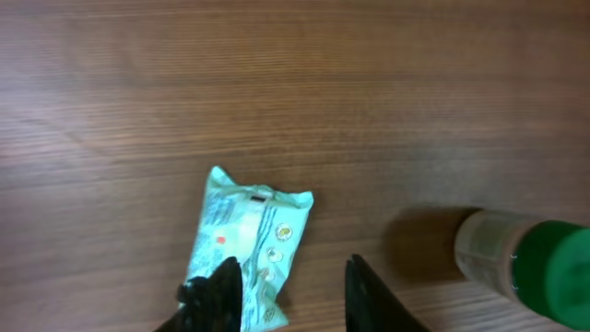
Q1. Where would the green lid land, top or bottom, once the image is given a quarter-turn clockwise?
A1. Bottom

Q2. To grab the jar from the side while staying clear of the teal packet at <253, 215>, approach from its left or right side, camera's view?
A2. Right

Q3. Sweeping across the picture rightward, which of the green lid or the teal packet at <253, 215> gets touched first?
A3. The teal packet

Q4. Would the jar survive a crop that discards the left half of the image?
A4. Yes

